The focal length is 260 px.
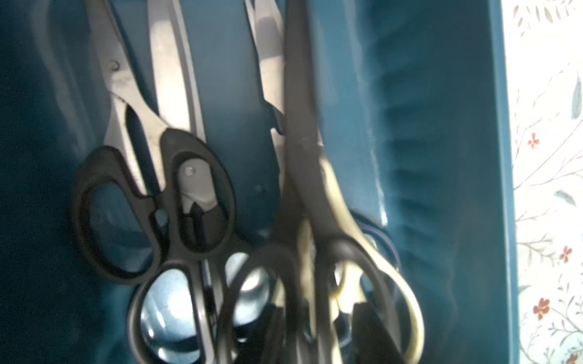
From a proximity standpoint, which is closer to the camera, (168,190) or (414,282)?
(168,190)

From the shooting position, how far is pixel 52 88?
0.106 m

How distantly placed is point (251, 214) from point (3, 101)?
0.307ft

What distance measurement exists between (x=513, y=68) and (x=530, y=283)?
0.154m

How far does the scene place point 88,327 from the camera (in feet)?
0.377

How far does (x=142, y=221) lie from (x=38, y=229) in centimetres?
3.3

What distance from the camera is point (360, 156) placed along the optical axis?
0.136 m

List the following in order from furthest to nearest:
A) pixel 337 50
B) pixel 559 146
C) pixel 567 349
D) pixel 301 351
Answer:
pixel 567 349
pixel 559 146
pixel 337 50
pixel 301 351

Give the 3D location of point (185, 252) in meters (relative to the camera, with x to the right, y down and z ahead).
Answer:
(-0.042, 0.026, 0.113)

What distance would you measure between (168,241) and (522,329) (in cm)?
26.6

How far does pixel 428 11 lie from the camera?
3.43 inches

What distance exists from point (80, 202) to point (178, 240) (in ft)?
0.123

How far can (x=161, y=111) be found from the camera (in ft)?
0.358

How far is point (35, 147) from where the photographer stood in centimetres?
10.3

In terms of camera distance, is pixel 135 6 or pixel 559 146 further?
pixel 559 146

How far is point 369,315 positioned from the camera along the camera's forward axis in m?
0.084

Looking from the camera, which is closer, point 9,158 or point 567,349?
point 9,158

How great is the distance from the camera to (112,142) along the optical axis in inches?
4.12

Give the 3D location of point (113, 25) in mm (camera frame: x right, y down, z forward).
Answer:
(-66, -56, 103)

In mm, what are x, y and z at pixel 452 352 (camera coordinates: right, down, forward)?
(74, 73, 119)

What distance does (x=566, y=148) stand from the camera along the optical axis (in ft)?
0.585

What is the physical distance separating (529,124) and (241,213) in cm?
19.7

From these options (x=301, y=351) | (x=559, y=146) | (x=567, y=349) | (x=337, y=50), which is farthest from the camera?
(x=567, y=349)
